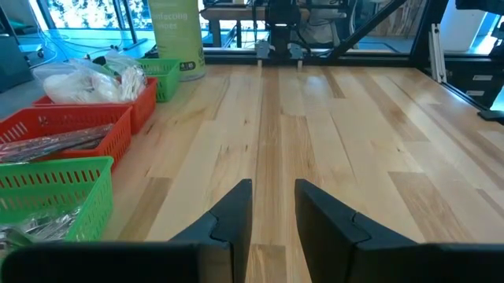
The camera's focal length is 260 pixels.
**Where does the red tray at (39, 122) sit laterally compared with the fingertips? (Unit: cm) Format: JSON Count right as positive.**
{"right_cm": -31.1}

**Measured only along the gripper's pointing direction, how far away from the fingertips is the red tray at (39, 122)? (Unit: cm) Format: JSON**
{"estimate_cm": 24.5}

